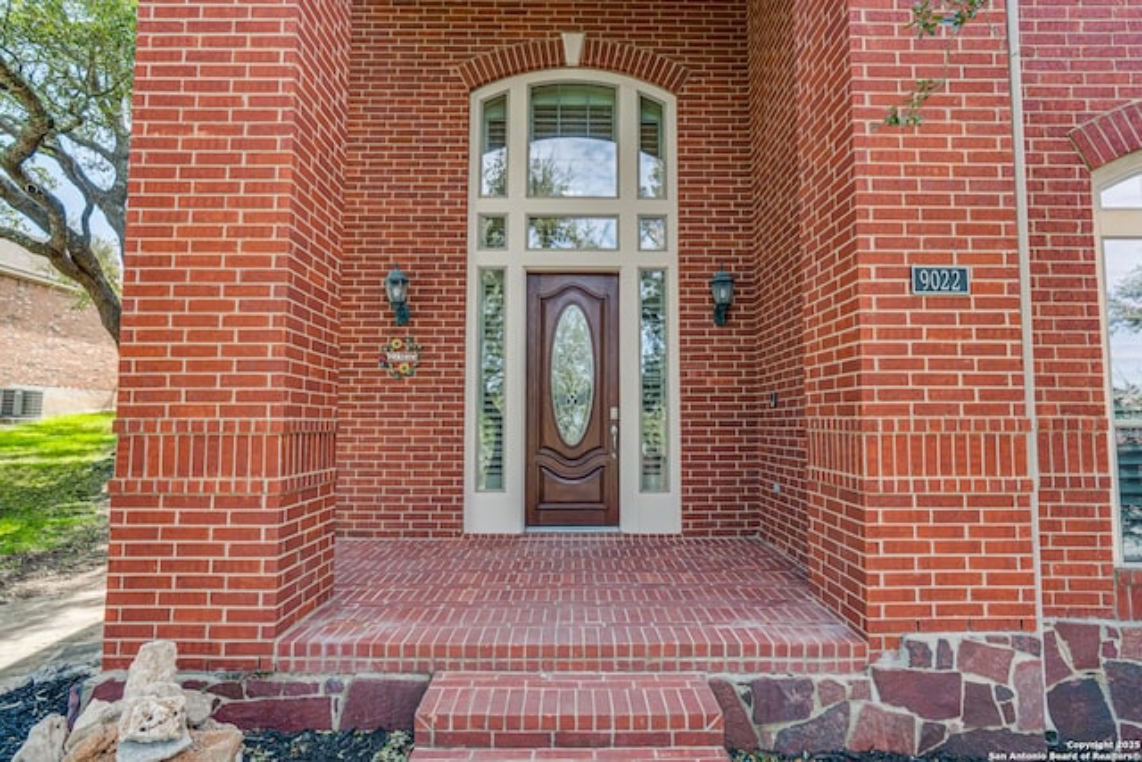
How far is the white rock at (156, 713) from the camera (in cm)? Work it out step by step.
Endpoints: (119, 718), (186, 718)
Physical span ~ 22.4 cm
Span in pixels = 186 - 119 = 67 px
Focal length ~ 600 px
Depth = focal length * physical span / span in pixels = 600 * 22.4 / 67 = 200.6 cm
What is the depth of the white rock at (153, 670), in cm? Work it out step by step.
Endpoints: (174, 642), (124, 699)
Physical span ~ 29.2 cm
Span in pixels = sqrt((174 - 124)**2 + (699 - 642)**2) = 76 px
Depth = focal length * physical span / span in pixels = 600 * 29.2 / 76 = 230.5 cm
